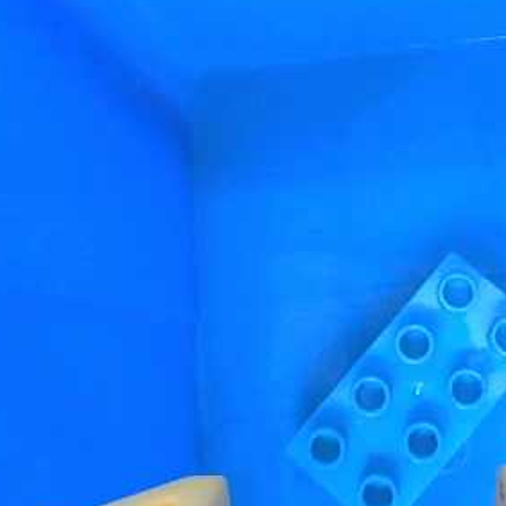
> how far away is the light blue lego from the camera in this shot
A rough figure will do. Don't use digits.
One hundred sixty-four millimetres
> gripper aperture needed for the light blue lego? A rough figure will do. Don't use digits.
Thirty-one millimetres
